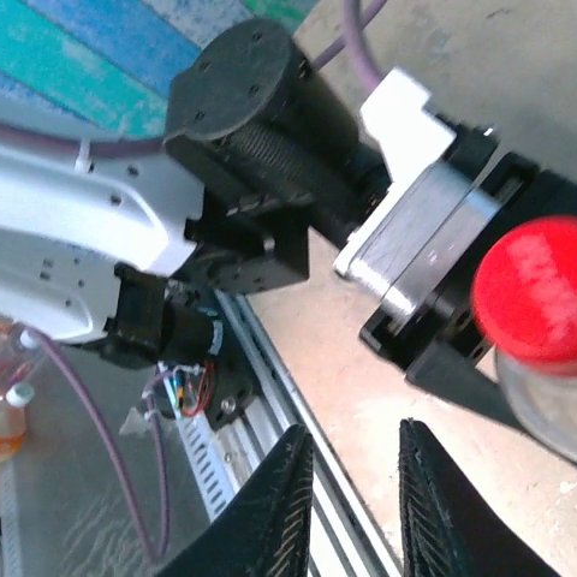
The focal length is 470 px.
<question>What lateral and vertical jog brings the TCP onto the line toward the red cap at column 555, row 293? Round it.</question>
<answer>Right 3 cm, up 3 cm</answer>
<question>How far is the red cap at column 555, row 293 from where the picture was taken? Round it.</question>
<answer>8 cm</answer>
